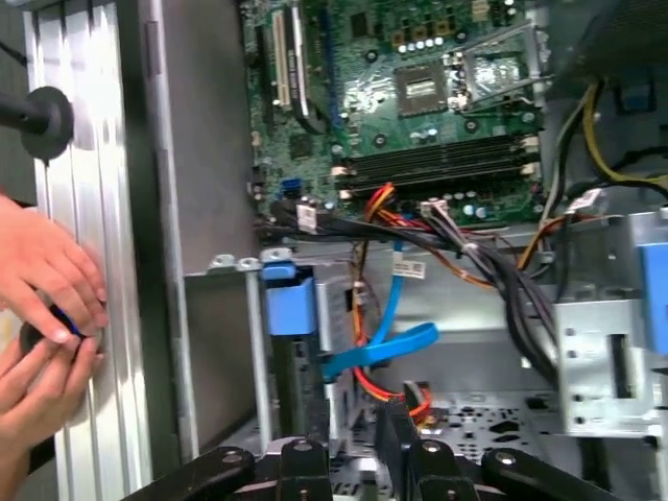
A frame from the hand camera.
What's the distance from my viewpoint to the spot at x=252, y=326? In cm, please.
23.5 cm from the camera.

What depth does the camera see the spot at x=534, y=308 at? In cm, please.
Roughly 24.3 cm.

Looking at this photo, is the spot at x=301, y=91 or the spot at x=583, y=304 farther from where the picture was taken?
I think the spot at x=301, y=91.

